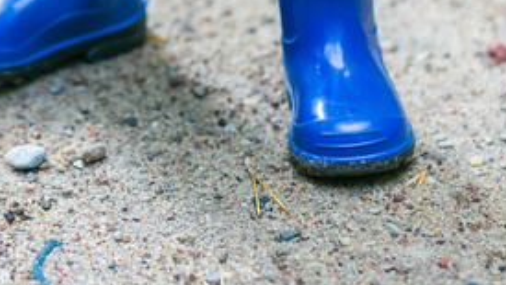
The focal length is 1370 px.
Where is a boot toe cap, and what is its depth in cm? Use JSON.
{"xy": [352, 146], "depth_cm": 81.5}
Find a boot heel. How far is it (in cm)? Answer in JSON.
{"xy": [118, 43], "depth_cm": 98.0}
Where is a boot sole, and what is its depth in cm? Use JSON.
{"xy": [41, 63], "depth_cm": 94.9}
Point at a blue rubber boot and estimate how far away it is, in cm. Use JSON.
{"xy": [333, 28], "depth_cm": 84.4}
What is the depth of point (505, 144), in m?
0.876
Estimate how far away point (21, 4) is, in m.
0.929
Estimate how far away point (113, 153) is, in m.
0.872
